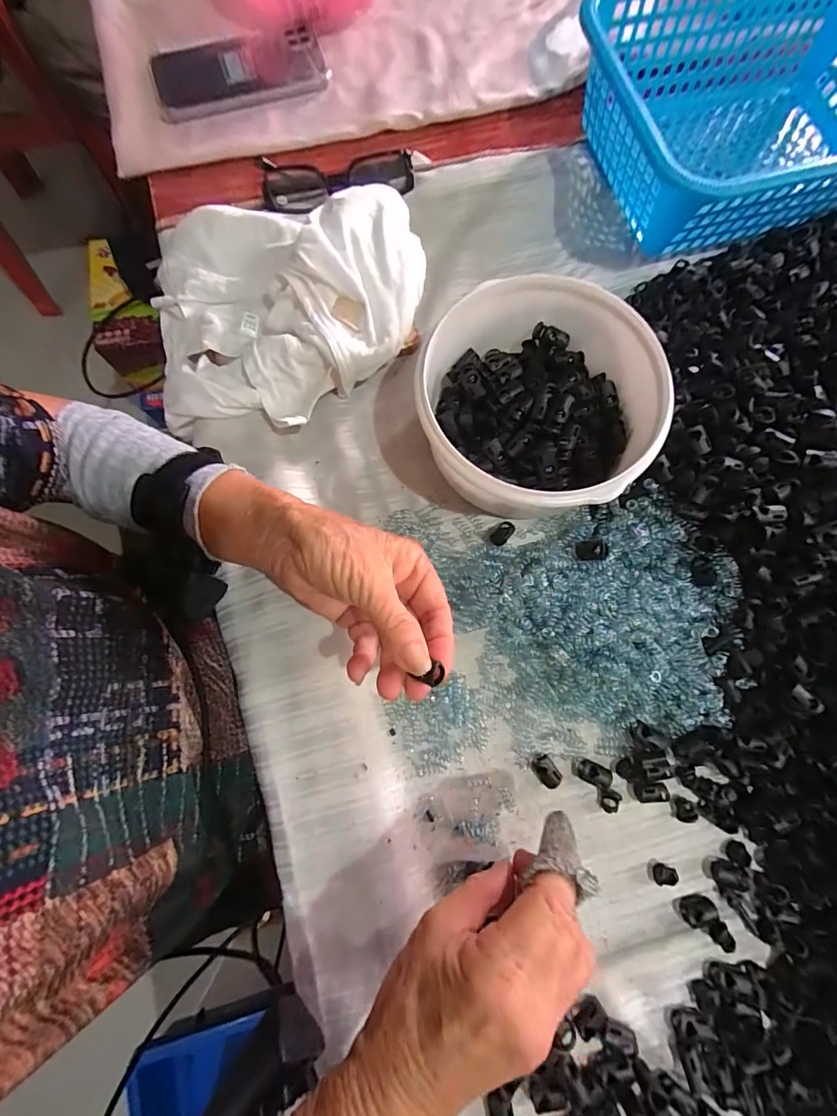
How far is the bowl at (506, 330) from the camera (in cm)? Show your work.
Endpoints: (414, 396), (674, 396)
Real span ≈ 18.5 cm
Span in pixels = 674 - 414 = 260 px
Focal length ≈ 430 px
Depth = focal length · real span / span in pixels = 430 · 18.5 / 260 = 30.6 cm
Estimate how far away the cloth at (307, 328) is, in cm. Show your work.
Endpoints: (155, 305), (419, 305)
Real span ≈ 20.9 cm
Span in pixels = 419 - 155 = 264 px
Depth = focal length · real span / span in pixels = 430 · 20.9 / 264 = 34.0 cm
